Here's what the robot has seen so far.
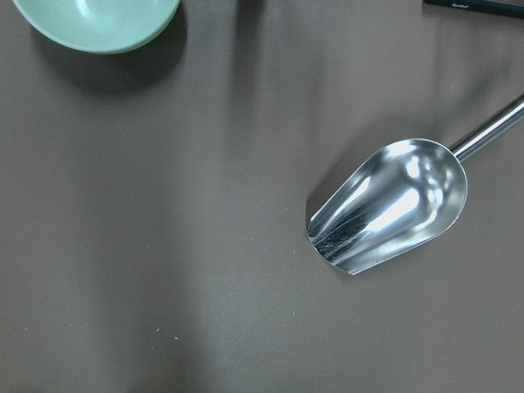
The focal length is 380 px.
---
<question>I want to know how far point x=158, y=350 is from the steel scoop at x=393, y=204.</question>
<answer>27 centimetres</answer>
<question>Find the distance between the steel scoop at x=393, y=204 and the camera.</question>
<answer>36 centimetres</answer>
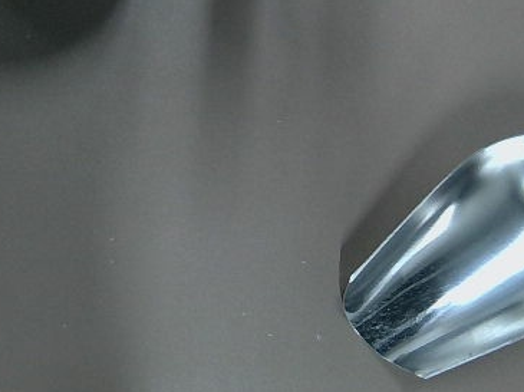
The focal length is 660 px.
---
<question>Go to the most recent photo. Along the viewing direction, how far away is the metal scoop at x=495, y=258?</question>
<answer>36 centimetres</answer>
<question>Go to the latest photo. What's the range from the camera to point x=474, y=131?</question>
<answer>38 centimetres</answer>
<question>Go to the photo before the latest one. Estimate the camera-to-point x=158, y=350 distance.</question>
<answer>37 centimetres</answer>
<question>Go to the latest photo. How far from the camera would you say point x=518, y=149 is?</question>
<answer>35 centimetres</answer>
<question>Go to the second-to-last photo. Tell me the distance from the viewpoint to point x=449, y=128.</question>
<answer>38 centimetres</answer>
